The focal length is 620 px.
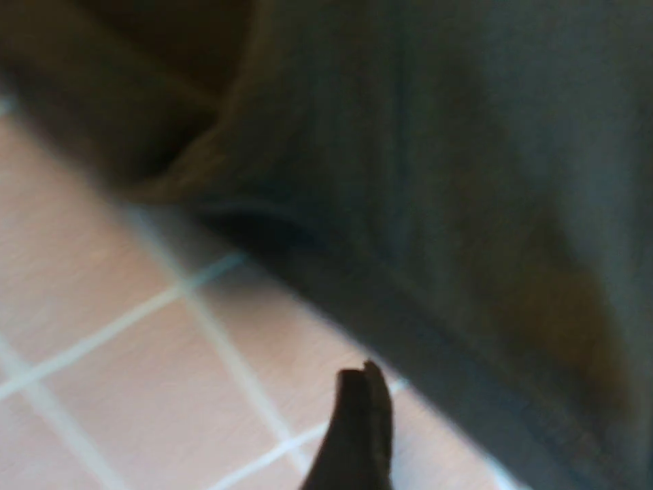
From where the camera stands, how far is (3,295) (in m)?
0.127

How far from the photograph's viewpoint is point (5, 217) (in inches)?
4.84

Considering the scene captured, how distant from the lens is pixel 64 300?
0.427 ft

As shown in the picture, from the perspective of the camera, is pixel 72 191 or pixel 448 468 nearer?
pixel 72 191

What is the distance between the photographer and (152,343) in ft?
0.447

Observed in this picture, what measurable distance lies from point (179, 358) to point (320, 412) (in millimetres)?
37

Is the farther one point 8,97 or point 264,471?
point 264,471

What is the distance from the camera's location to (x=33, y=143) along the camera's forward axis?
12.0cm

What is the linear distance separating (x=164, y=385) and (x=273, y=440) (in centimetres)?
3.0

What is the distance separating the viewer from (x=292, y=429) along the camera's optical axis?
149 mm

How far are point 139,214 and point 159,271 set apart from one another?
1.3cm

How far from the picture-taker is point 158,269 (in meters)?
0.132

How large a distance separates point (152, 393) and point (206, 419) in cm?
1.4

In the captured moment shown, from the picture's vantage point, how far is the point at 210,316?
0.137m

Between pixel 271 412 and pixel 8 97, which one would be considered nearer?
pixel 8 97

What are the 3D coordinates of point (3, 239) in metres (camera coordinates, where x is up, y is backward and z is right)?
(0.001, -0.124, -0.066)

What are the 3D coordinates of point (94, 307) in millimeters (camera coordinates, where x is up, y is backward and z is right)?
(-14, -132, -50)

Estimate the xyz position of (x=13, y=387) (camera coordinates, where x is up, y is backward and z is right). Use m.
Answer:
(-0.032, -0.134, -0.069)

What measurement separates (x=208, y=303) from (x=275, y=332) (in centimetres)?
1.7

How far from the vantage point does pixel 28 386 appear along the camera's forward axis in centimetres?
13.4
